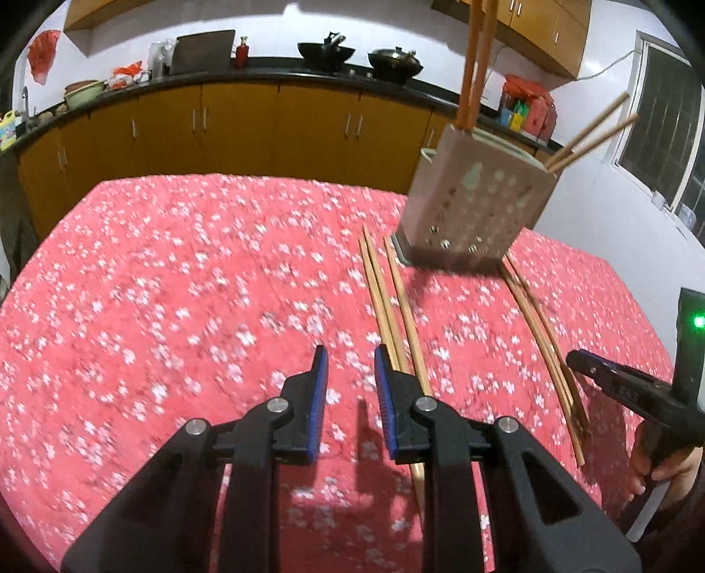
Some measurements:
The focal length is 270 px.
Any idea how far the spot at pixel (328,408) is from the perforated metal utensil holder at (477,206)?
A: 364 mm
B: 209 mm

B: 209 mm

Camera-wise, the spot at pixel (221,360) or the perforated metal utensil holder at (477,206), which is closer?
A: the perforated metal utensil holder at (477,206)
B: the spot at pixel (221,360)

B: the spot at pixel (221,360)

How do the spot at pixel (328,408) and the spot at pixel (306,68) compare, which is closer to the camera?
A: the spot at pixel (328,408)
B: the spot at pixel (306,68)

A: the spot at pixel (328,408)

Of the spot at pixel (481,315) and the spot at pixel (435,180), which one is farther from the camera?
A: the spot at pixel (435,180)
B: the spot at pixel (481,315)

B: the spot at pixel (481,315)

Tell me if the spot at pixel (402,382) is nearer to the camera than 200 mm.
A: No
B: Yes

B: Yes

